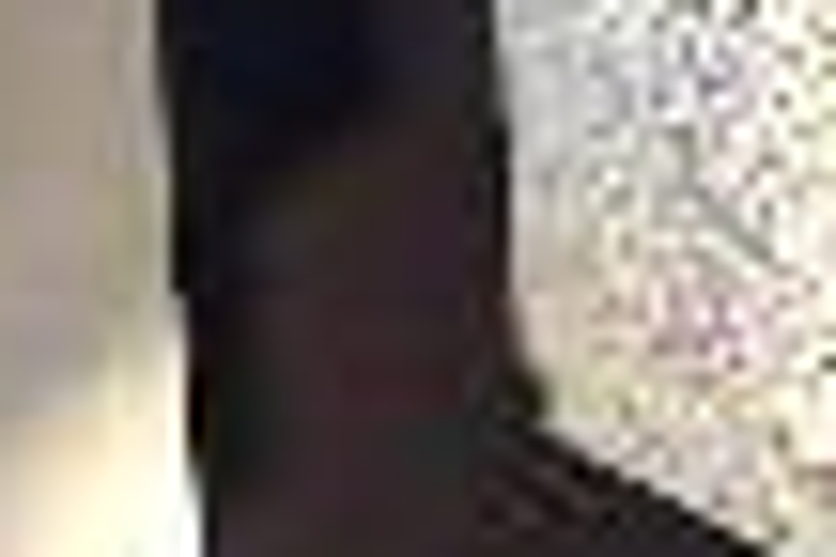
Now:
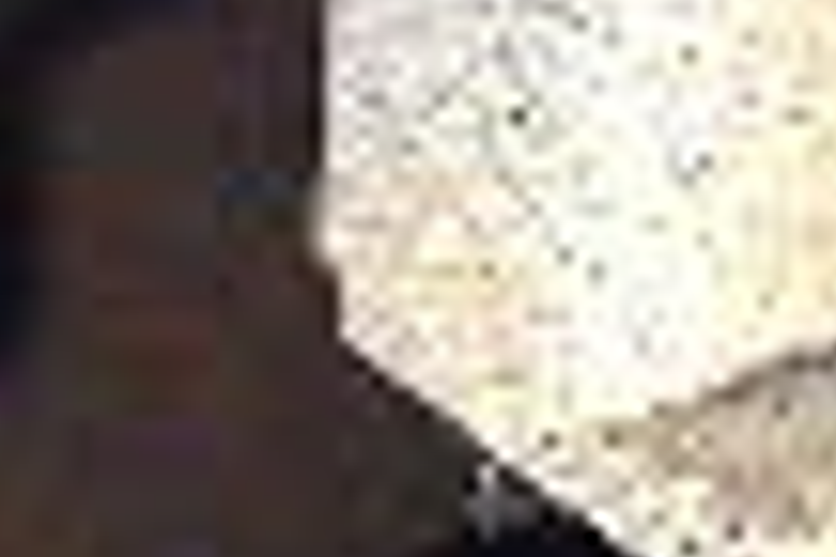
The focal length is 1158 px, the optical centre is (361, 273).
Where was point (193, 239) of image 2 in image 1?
[404, 366]
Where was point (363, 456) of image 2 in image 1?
[591, 548]
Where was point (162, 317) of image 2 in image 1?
[381, 438]
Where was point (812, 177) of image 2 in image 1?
out of view
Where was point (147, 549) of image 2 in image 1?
out of view
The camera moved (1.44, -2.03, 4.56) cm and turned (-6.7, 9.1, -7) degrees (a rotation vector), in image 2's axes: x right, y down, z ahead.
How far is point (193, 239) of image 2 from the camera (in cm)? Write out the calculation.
In image 1: (404, 366)
Lens distortion: small
With the camera's turn undone = (404, 366) rotated by (6.7, -9.1, 7) degrees = (216, 224)
Disparity in x = 216 - 193 = 23 px
Pixels from centre = 216 - 361 = -145 px
Depth = (focal length · move right - pixels from centre · move ahead) / disparity = (1158 · 1.44 - (-145) · 4.56) / 23 = (1667.52 - (-661.2)) / 23 = 2328.72 / 23 = 101.2 cm
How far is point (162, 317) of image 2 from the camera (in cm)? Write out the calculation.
In image 1: (381, 438)
Lens distortion: small
With the camera's turn undone = (381, 438) rotated by (6.7, -9.1, 7) degrees = (185, 293)
Disparity in y = 293 - 317 = -24 px
Pixels from centre = 293 - 273 = 20 px
Depth = (focal length · move down - pixels from centre · move ahead) / disparity = (1158 · (-2.03) - 20 · 4.56) / (-24) = (-2350.74 - 91.2) / (-24) = -2441.94 / (-24) = 101.7 cm
